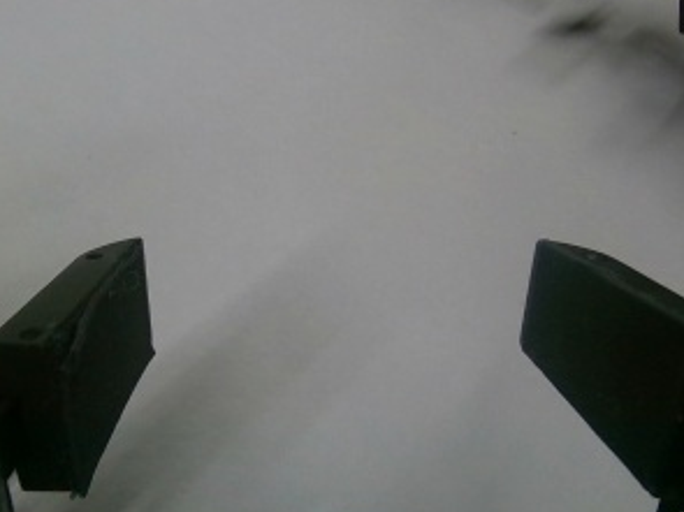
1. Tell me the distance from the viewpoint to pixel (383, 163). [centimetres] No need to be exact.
Maybe 21 centimetres.
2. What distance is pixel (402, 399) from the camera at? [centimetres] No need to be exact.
Roughly 16 centimetres from the viewpoint.
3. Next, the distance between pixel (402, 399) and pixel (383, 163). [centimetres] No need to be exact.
Around 10 centimetres.
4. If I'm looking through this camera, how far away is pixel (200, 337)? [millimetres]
I'd say 145 millimetres.
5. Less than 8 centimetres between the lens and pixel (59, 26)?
Nope.
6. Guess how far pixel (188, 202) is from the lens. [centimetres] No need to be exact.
17 centimetres from the camera.
